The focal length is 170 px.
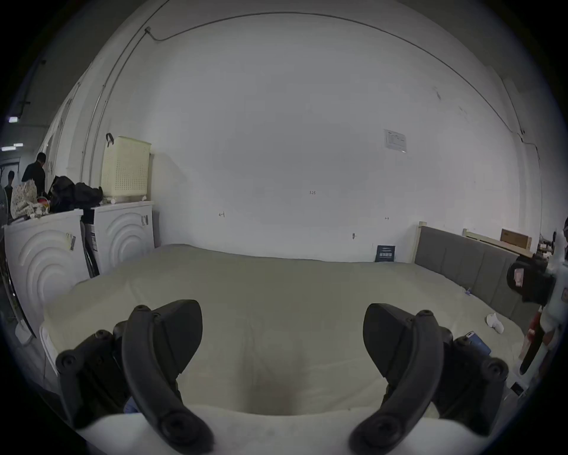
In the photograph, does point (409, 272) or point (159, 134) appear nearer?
point (409, 272)

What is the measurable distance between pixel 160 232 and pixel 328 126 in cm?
164.4

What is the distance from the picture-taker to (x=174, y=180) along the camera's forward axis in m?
1.158

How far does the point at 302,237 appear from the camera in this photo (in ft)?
3.917

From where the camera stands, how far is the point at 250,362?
32.8 centimetres

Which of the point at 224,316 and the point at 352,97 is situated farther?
the point at 352,97

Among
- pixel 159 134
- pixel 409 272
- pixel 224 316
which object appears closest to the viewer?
pixel 224 316

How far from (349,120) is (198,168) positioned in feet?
3.971

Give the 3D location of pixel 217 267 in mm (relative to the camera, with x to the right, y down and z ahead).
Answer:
(-375, 222, 875)

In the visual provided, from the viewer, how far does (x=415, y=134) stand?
101.6 cm

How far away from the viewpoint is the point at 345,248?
119.8 centimetres

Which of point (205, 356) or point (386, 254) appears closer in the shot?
point (205, 356)

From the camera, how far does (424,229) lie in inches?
40.30

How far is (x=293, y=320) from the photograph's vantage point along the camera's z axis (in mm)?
514

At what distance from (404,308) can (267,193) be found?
3.453 ft

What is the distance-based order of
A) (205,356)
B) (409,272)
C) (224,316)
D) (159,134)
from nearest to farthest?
1. (205,356)
2. (224,316)
3. (409,272)
4. (159,134)

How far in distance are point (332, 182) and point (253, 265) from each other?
30.32 inches

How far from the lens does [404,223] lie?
1.149 metres

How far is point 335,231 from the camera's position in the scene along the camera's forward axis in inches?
46.49

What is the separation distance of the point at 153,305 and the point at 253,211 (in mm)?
874

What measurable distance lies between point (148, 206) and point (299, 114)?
4.429 ft

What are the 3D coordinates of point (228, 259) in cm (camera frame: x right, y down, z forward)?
(-35.9, 19.9, 102.5)

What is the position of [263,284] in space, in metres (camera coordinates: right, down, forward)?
(-0.100, 0.264, 0.760)
